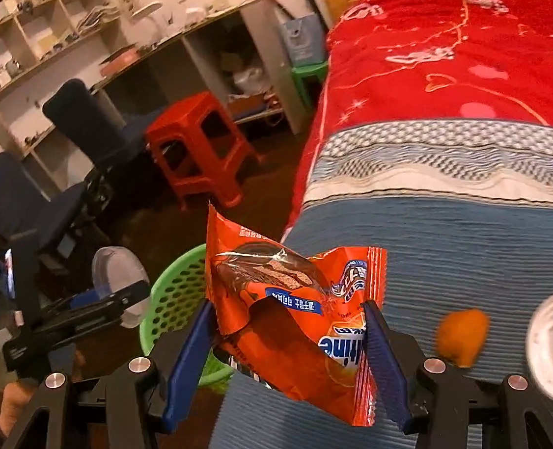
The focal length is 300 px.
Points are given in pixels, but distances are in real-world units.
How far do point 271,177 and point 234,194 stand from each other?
7.57 inches

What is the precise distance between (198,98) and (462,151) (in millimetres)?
1176

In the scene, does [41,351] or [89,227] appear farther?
[89,227]

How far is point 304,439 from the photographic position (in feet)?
0.606

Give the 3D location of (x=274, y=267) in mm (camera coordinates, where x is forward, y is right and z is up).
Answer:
(117, -1, -17)

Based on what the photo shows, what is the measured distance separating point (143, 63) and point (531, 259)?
7.869ft

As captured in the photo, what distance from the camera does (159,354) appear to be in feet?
0.260

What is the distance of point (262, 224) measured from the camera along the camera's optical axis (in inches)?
47.11

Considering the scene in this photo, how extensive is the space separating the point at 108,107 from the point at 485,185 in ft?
6.674

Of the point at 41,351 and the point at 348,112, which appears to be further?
the point at 348,112

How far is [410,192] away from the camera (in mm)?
317

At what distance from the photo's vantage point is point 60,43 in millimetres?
1386

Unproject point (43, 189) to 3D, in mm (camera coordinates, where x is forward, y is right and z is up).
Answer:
(1373, -1362, 208)

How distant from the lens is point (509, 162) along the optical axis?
0.286 m

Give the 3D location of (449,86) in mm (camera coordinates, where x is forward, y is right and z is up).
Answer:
(450, 316, 257)

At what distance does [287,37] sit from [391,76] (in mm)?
1203

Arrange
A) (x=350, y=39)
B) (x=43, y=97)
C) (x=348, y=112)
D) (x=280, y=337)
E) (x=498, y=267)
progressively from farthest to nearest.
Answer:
(x=43, y=97) > (x=350, y=39) > (x=348, y=112) > (x=498, y=267) > (x=280, y=337)

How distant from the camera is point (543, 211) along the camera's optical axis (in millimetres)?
225

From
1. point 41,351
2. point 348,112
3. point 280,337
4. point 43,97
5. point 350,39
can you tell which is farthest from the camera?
point 43,97

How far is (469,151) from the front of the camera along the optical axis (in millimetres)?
328

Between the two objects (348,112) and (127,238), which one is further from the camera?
(127,238)

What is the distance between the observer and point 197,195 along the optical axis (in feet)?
5.028

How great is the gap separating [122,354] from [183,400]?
1182 millimetres
